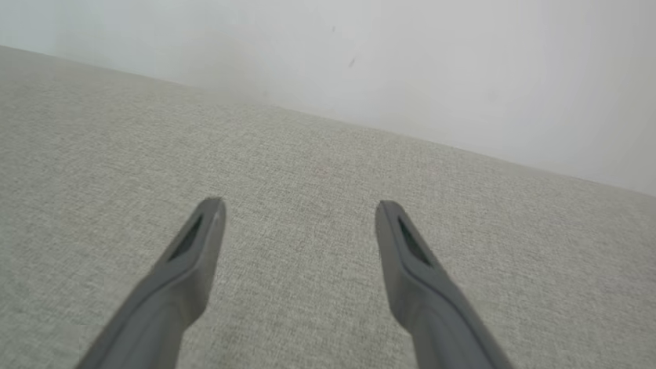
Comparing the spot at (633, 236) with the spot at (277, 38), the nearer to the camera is the spot at (633, 236).
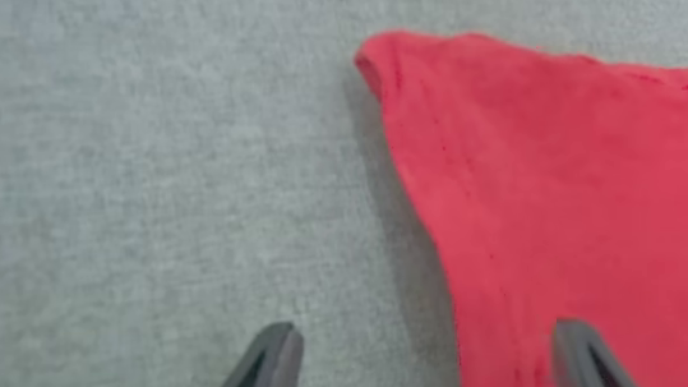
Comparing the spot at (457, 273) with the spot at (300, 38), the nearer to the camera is the spot at (457, 273).
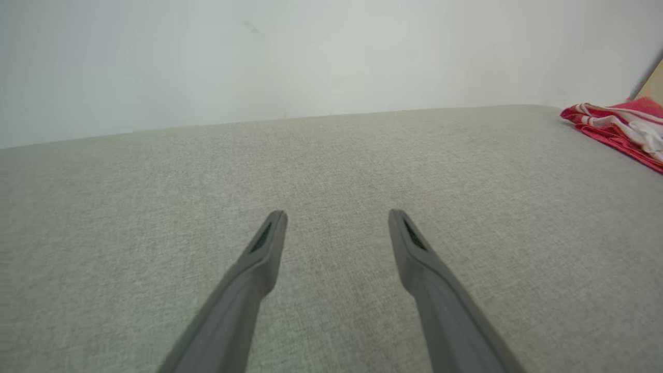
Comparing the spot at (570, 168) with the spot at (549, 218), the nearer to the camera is the spot at (549, 218).
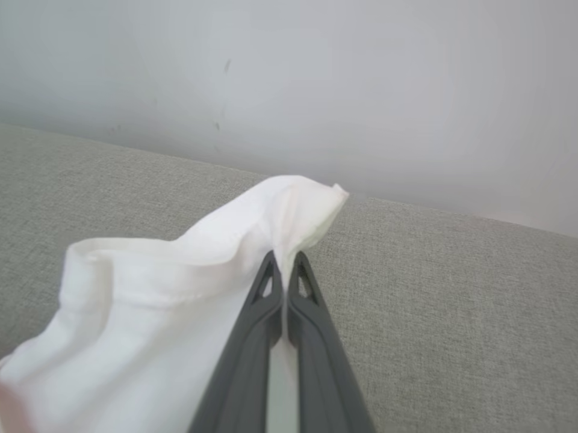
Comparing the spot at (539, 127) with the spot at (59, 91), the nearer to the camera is the spot at (539, 127).
